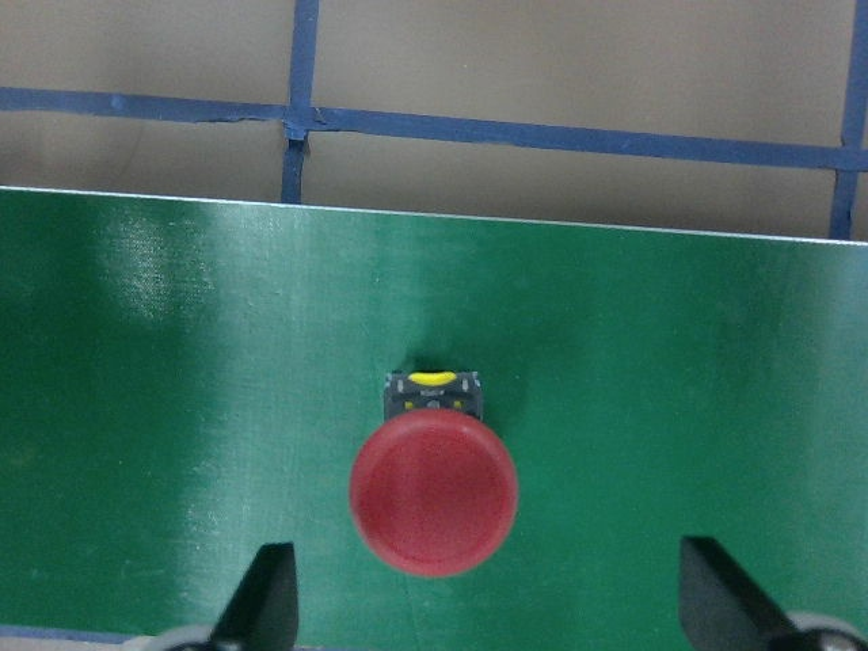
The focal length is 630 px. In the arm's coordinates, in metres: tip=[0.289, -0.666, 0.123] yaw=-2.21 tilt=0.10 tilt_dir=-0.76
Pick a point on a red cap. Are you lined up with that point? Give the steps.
Red cap: pixel (431, 482)
Going straight down, the gripper lands at: (477, 525)
Error right in the image ≈ -0.013 m
Error up in the image ≈ 0.013 m
Image right, in the arm's axes = (cos(yaw), sin(yaw)) = (cos(-2.21), sin(-2.21)) = (-0.597, -0.803)
Image up, in the arm's axes = (-sin(yaw), cos(yaw)) = (0.803, -0.597)
Move = error right × image right + error up × image up = -0.013 × (-0.597, -0.803) + 0.013 × (0.803, -0.597) = (0.018, 0.003) m
Goal = tip + move = (0.289, -0.666) + (0.018, 0.003) = (0.307, -0.663) m
Distance to move = √(0.018² + 0.003²) = 0.018 m
Lined up (within 0.02 m)? 0.018 < 0.02, so yes
